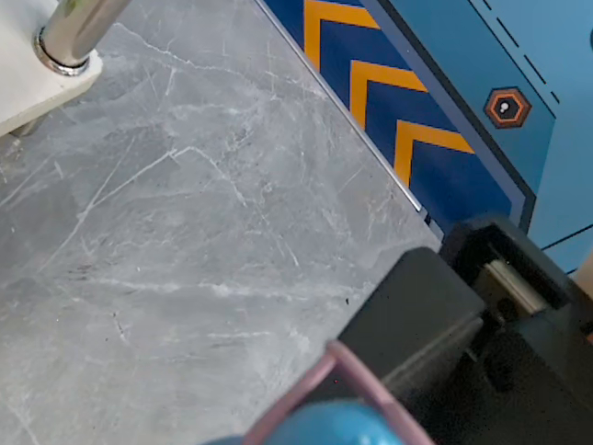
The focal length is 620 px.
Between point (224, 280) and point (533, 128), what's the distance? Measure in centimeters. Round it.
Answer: The vector from point (224, 280) to point (533, 128) has a length of 39 centimeters.
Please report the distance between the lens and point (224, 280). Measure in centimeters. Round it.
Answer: Measured from the camera, point (224, 280) is 43 centimeters away.
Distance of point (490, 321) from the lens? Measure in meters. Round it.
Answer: The distance from the camera to point (490, 321) is 0.14 meters.
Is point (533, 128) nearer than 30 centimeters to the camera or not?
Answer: No
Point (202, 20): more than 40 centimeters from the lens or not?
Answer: Yes
